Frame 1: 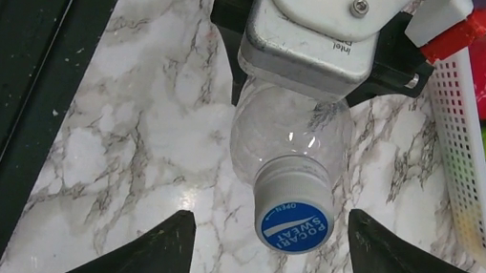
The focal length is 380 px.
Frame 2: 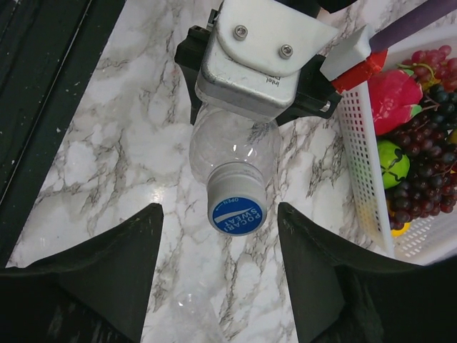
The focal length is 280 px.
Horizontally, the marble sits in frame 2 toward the left.
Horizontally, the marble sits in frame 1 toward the left.
